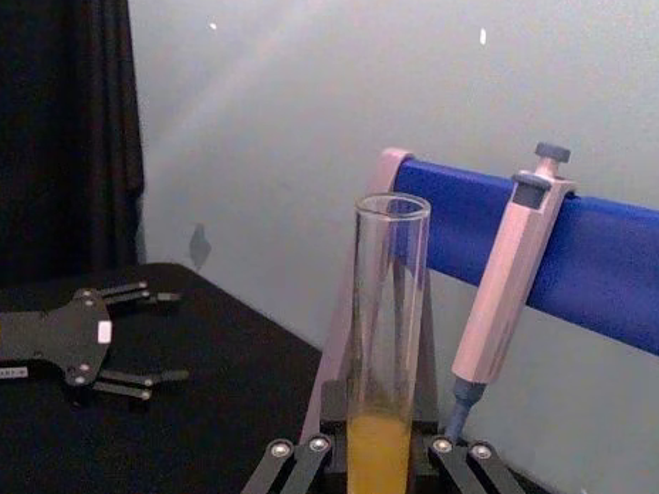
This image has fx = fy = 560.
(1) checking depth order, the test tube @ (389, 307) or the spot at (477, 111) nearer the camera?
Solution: The test tube @ (389, 307)
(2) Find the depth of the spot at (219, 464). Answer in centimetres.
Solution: 47.5 centimetres
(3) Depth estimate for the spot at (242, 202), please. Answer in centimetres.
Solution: 76.6 centimetres
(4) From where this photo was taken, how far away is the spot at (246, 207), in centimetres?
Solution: 75.9 centimetres
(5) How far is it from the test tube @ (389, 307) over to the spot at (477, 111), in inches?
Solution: 14.9 inches
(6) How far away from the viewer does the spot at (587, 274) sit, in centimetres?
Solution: 28.9 centimetres
